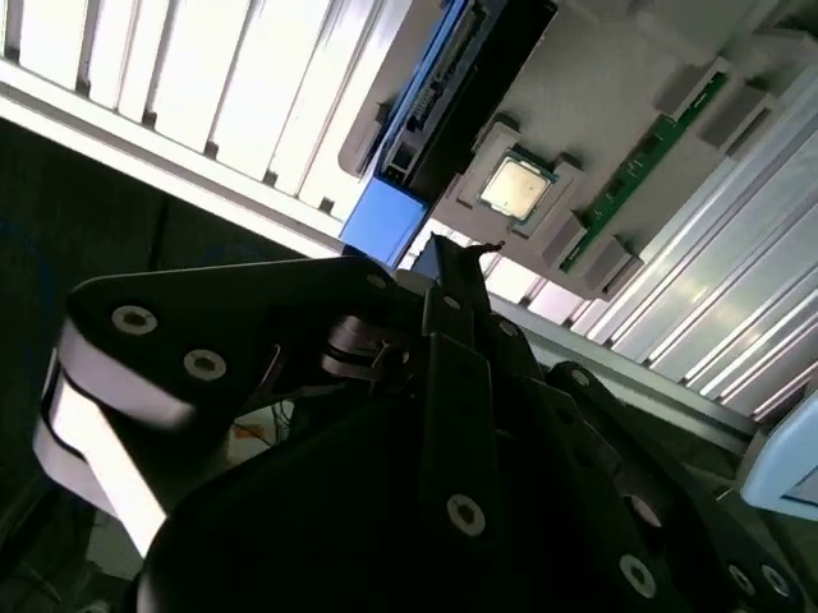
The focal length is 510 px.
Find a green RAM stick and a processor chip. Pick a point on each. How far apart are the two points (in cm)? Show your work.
Green RAM stick: at (666, 130), depth ≈ 28.2 cm
Processor chip: at (515, 188), depth ≈ 30.6 cm
Gap across the image ≈ 8.4 cm
Depth gap = 30.6 − 28.2 = 2.4 cm
Total distance = √(gap across the image² + depth gap²) = √(8.4² + 2.4²) = 8.7 cm
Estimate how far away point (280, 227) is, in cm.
34.5
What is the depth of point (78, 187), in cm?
120.3
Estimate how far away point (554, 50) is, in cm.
27.6
